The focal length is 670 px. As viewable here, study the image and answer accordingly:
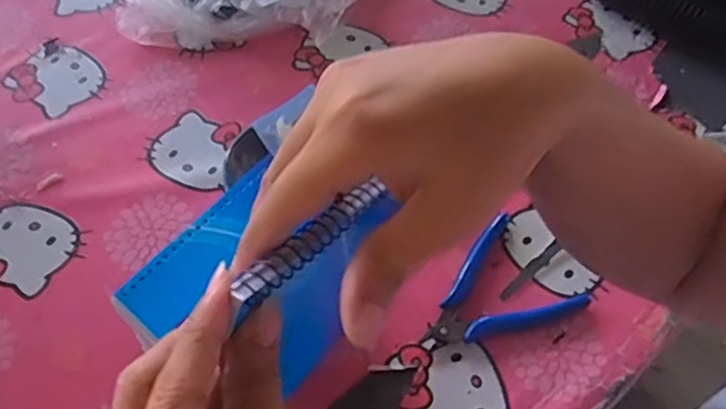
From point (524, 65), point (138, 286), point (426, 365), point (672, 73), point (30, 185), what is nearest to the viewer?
point (524, 65)

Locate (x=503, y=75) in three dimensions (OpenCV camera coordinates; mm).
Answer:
(47, -43, 221)

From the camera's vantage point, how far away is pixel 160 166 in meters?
0.541

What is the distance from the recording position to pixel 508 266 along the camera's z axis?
512 millimetres

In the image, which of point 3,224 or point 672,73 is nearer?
point 3,224

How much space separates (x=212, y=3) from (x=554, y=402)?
41.9 cm

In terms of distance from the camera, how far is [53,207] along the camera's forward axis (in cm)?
51.6

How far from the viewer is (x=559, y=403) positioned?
0.464 metres

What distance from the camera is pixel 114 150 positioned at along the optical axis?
1.794 ft

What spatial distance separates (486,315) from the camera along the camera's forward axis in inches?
19.18

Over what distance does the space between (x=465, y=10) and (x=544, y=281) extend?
294 mm

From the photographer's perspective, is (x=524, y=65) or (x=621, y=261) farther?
(x=621, y=261)

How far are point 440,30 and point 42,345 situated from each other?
437mm

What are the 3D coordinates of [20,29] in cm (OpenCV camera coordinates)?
(-32.5, -16.6, 60.9)

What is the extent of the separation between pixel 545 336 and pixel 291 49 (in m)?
0.329

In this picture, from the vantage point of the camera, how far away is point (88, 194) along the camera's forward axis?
1.720ft

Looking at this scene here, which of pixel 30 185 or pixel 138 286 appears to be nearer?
pixel 138 286

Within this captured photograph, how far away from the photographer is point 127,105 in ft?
1.872

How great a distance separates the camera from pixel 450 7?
659 millimetres

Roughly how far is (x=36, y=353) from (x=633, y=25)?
0.587m

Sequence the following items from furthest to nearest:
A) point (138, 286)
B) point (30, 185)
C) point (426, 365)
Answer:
point (30, 185)
point (426, 365)
point (138, 286)

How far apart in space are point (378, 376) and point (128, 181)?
24.9cm

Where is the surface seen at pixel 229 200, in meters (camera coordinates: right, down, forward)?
(-0.085, -0.003, 0.422)
